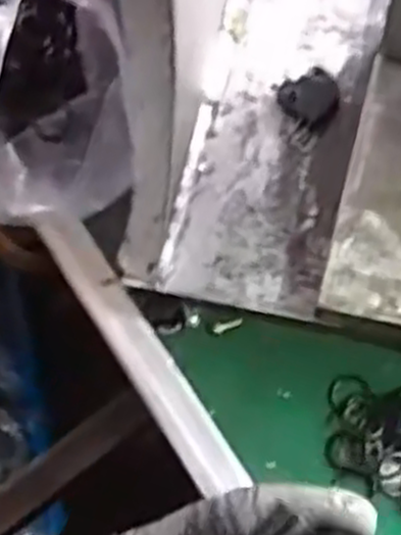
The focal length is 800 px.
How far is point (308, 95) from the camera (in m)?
0.37
